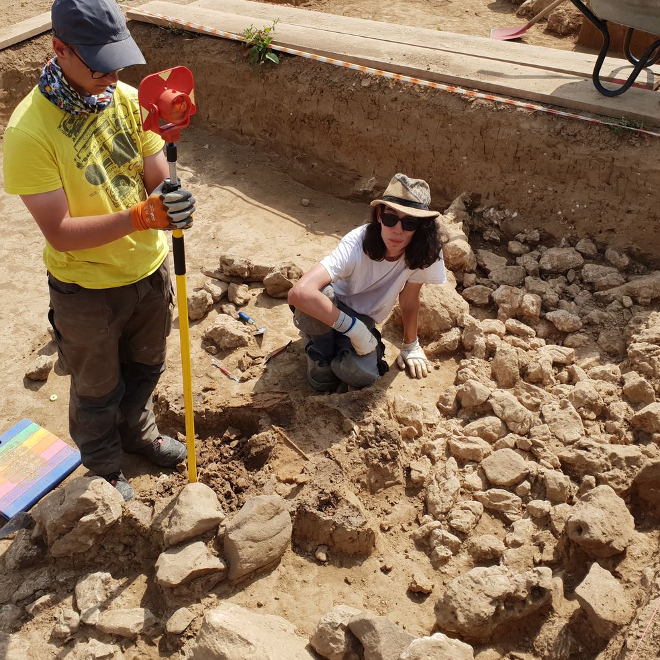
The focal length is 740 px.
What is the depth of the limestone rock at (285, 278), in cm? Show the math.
Opposite edges: (293, 263), (269, 296)
Physical span ~ 25.3 cm
Apparent span = sqrt((293 - 269)**2 + (296 - 263)**2) = 41 px
Distance from the camera = focal length * physical span / apparent span = 740 * 25.3 / 41 = 456.6 cm
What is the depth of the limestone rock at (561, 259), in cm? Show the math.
Opposite edges: (538, 261), (584, 260)
Physical span ~ 28.6 cm
Apparent span = sqrt((584 - 538)**2 + (261 - 260)**2) = 46 px
Distance from the camera = focal length * physical span / apparent span = 740 * 28.6 / 46 = 460.1 cm
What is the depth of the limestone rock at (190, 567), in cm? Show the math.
Opposite edges: (156, 582), (222, 560)
Physical span ~ 26.9 cm
Apparent span = sqrt((222 - 156)**2 + (582 - 560)**2) = 70 px
Distance from the camera = focal length * physical span / apparent span = 740 * 26.9 / 70 = 284.4 cm
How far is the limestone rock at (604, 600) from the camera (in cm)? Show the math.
Opposite edges: (592, 563), (626, 624)
Physical span ~ 25.3 cm
Apparent span = sqrt((626 - 592)**2 + (624 - 563)**2) = 70 px
Distance from the camera = focal length * physical span / apparent span = 740 * 25.3 / 70 = 267.5 cm
